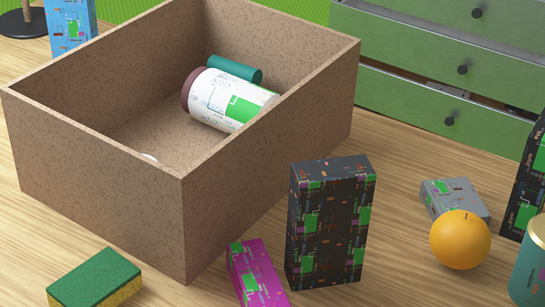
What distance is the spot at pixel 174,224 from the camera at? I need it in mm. 860 millimeters.
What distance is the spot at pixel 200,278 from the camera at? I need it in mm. 925 millimeters.
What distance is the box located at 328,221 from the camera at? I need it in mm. 853 millimeters.
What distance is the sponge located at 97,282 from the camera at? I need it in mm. 873 millimeters.
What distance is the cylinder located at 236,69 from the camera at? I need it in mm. 1172 millimeters.
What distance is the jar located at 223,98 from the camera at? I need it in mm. 1112 millimeters.
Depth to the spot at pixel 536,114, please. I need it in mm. 2060 millimeters.
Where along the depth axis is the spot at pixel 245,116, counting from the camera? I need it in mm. 1093 millimeters.
